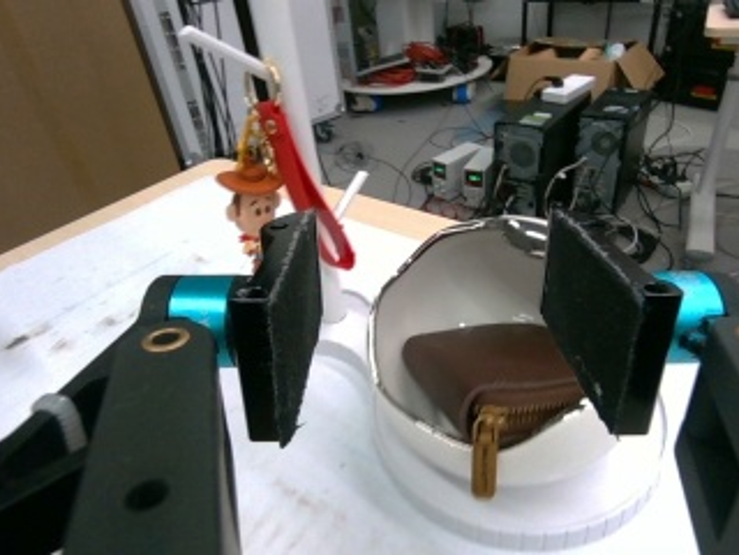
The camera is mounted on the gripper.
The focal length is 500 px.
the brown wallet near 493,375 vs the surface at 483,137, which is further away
surface at 483,137
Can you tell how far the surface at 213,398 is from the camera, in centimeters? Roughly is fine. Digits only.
6
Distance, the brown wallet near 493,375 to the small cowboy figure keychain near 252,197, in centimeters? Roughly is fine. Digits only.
17
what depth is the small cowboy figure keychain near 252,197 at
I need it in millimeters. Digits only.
297
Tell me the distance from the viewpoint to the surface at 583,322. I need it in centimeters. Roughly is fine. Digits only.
10
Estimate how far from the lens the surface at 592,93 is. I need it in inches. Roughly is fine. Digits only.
67
